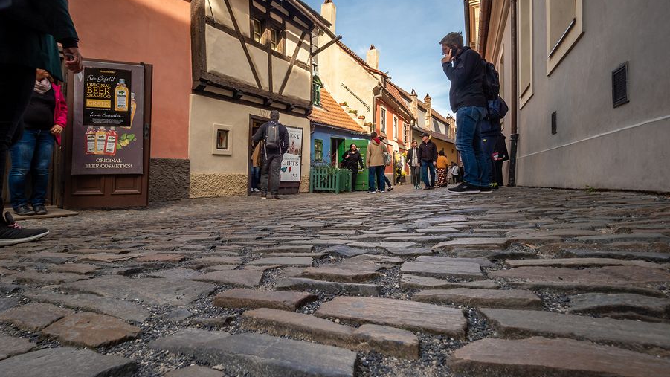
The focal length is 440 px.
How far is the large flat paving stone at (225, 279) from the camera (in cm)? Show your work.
Edges: (196, 277), (260, 280)
Real size ≈ 22.9 cm
Size in the image = √((260 - 196)² + (280 - 277)²) = 64 px
Distance = focal length · real size / size in the image = 440 · 22.9 / 64 = 157.4 cm
